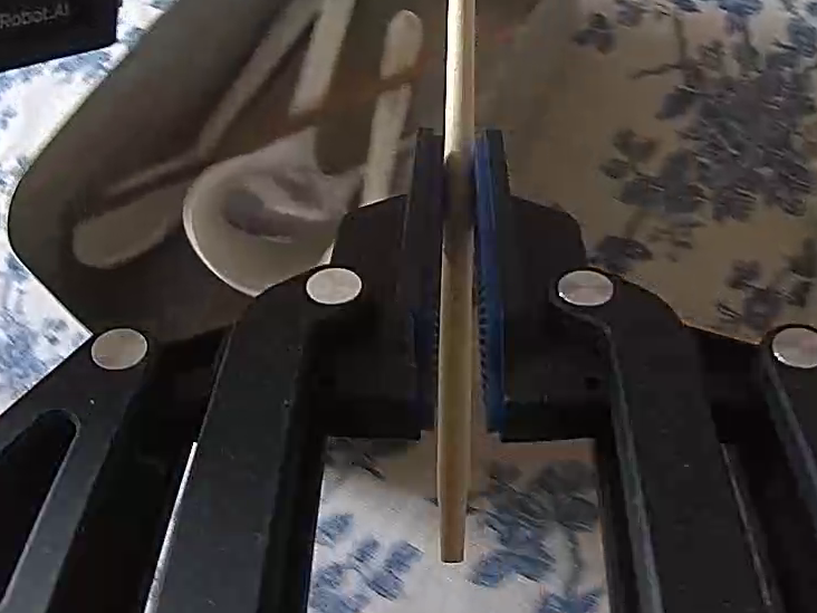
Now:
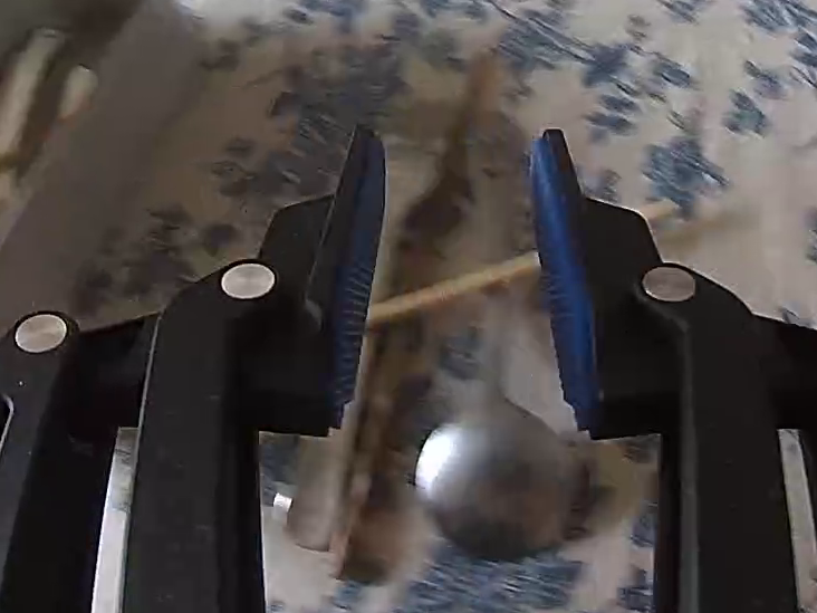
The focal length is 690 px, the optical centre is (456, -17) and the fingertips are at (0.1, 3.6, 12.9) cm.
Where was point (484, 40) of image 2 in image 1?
out of view
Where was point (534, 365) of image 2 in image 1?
out of view
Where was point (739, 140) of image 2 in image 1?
out of view
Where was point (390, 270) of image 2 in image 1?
out of view
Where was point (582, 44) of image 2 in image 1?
out of view
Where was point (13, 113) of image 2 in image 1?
[323, 55]
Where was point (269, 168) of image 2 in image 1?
[674, 175]
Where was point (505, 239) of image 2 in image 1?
out of view
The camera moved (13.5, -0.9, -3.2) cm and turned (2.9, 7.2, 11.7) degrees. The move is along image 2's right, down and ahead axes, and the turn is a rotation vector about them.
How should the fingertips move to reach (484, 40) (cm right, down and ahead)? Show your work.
Match in image 1: out of view, so can't triangulate
Estimated depth ≈ 29.2 cm
Right of the camera = (x − centre x) × depth ÷ focal length = (484 − 456) × 29.2 ÷ 690 = 1.2 cm
Down from the camera = (y − centre y) × depth ÷ focal length = (40 − (-17)) × 29.2 ÷ 690 = 2.4 cm
From the fingertips = (right, down, depth) − fingertips = (1.2, 2.4, 29.2) − (0.1, 3.6, 12.9) = (1.1, -1.2, 16.3) cm
Between the fingers? no
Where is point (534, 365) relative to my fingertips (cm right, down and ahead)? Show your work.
Match in image 1: out of view, so can't triangulate
Estimated depth ≈ 19.1 cm
Right of the camera ≈ 2.4 cm
Down from the camera ≈ 11.9 cm
From the fingertips = (right, down, depth) − fingertips = (2.4, 11.9, 19.1) − (0.1, 3.6, 12.9) = (2.3, 8.3, 6.2) cm
Between the fingers? no
